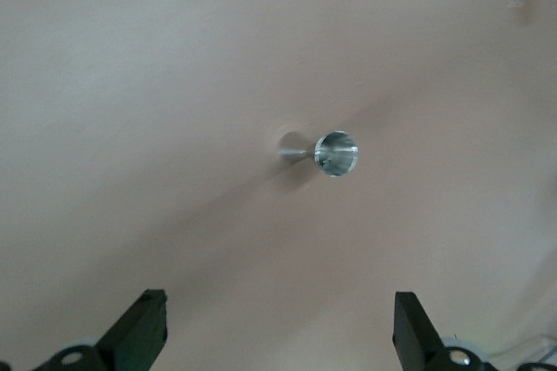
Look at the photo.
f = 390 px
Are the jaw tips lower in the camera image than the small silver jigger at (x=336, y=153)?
yes
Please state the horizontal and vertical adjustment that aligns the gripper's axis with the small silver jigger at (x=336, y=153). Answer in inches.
1.6 in to the right, 1.5 in up
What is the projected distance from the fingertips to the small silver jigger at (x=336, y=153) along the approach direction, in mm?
approx. 253 mm
